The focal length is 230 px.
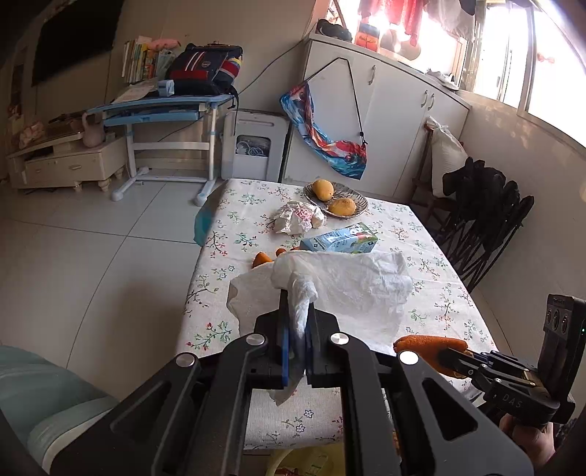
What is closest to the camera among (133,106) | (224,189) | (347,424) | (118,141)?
(347,424)

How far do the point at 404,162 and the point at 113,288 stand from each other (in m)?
1.753

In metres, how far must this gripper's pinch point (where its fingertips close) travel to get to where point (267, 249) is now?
0.230

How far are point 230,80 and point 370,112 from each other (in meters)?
0.795

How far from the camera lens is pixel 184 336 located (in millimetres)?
213

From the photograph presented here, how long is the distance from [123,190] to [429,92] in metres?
2.024

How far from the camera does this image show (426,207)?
1.314 meters

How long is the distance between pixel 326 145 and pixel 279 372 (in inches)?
50.01

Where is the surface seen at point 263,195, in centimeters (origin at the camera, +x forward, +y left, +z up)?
(48.2, 6.2, 9.2)

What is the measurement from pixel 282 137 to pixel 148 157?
3.270 ft

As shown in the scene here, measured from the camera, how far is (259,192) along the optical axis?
48.7 cm

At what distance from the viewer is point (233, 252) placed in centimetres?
33.4

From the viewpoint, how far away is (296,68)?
1105 mm

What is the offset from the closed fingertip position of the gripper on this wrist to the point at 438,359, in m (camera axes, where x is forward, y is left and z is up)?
(0.026, -0.137, -0.079)

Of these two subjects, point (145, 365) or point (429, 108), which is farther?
point (429, 108)

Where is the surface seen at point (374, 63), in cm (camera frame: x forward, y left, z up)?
(91.8, -45.7, 97.4)

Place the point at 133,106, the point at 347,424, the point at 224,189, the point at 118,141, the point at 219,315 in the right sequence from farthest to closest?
the point at 118,141 > the point at 133,106 > the point at 224,189 > the point at 219,315 > the point at 347,424

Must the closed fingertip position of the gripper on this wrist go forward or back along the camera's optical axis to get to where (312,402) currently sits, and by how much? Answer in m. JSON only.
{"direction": "forward", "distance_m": 0.053}

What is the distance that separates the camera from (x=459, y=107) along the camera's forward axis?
105.0 centimetres

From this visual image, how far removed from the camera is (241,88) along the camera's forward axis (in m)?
1.167

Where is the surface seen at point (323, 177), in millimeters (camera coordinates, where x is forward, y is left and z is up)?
(1378, -195, 383)

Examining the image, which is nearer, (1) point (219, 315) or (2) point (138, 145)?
(1) point (219, 315)

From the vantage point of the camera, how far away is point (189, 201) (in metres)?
1.173

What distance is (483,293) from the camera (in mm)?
1005

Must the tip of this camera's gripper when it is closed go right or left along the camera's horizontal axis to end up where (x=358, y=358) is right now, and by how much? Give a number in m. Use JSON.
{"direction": "right", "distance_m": 0.022}

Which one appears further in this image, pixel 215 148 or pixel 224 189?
pixel 215 148

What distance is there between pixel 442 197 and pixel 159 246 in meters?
1.570
